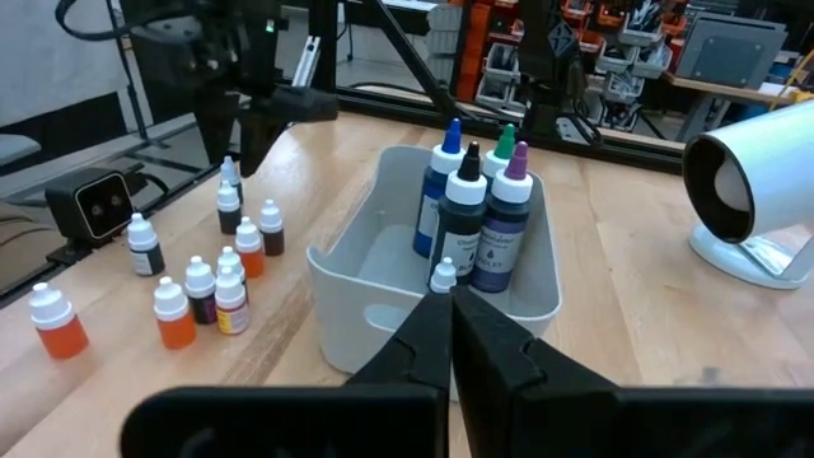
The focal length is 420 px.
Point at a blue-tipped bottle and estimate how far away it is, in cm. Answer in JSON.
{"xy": [448, 152], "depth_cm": 31.6}
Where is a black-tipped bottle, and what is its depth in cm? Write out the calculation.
Position in the image: (462, 208)
Edges: (437, 209), (482, 216)
Apparent size = sqrt((482 - 437)^2 + (216 - 209)^2) = 46 px
Physical size ≈ 3.1 cm
Depth = focal length * physical size / apparent size = 420 * 3.1 / 46 = 28.3 cm
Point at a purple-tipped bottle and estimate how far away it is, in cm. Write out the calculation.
Position in the image: (501, 230)
Edges: (491, 291), (520, 141)
Apparent size = sqrt((520 - 491)^2 + (291 - 141)^2) = 153 px
Physical size ≈ 11.7 cm
Depth = focal length * physical size / apparent size = 420 * 11.7 / 153 = 32.1 cm
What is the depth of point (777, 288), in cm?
38.8
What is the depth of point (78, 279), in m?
0.295
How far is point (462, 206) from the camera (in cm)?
28.4
